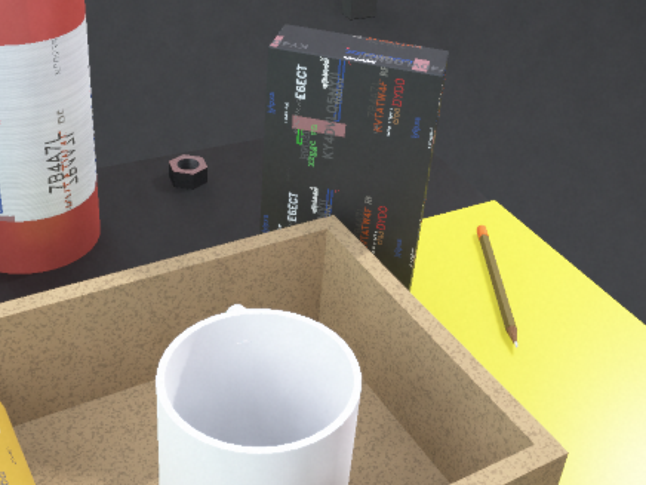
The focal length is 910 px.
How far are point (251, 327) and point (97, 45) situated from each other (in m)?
2.498

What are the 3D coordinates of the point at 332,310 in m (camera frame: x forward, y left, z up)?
(0.537, -0.006, -0.040)

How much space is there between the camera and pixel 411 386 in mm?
478

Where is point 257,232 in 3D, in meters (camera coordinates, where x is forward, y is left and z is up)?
(0.642, 0.046, 0.007)

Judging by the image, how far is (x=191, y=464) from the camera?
357 millimetres

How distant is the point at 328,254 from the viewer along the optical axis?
1.721ft

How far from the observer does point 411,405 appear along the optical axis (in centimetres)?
48.3

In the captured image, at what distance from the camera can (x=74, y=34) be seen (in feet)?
1.720

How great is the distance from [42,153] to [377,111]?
202mm

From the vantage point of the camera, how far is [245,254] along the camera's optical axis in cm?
49.6

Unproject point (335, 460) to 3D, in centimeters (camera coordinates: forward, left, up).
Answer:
(36.8, -0.5, -8.7)

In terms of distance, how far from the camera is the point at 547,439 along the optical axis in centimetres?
39.8

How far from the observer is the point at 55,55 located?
0.517m

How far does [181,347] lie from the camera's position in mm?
391
